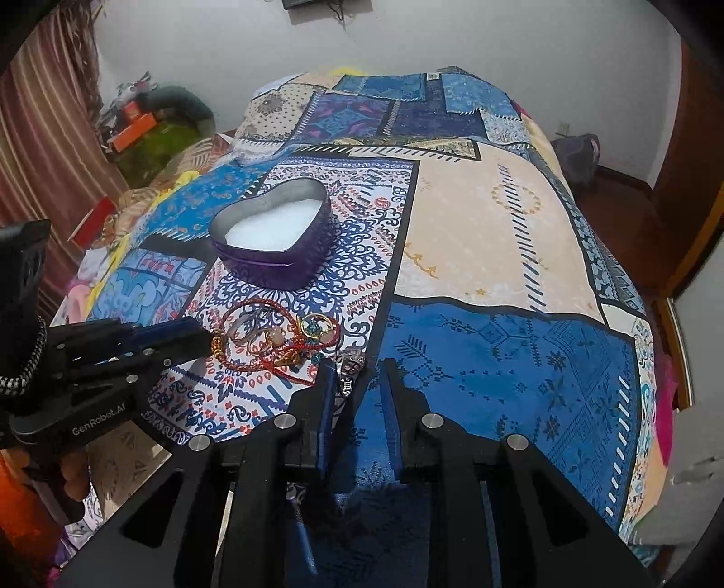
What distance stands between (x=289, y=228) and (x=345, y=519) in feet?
0.60

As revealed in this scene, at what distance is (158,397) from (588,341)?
286 millimetres

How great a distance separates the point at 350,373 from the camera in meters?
0.14

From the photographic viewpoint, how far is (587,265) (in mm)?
178

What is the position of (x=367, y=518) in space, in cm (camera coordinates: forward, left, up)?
(7.8, -0.5, -7.9)

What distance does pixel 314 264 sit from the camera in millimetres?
191

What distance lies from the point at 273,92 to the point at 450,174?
0.60 m

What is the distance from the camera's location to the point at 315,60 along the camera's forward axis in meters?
1.05

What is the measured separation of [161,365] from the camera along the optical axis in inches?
5.11

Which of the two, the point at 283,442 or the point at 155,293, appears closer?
the point at 283,442

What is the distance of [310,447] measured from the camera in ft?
0.23

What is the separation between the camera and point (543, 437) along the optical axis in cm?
9.7

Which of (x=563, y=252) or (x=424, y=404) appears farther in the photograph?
(x=563, y=252)

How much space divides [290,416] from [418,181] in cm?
25.5

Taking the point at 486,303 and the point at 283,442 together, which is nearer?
the point at 283,442

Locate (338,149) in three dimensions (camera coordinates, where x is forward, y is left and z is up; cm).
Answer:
(31.8, 1.8, 18.9)

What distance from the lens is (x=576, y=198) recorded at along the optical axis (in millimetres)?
1000
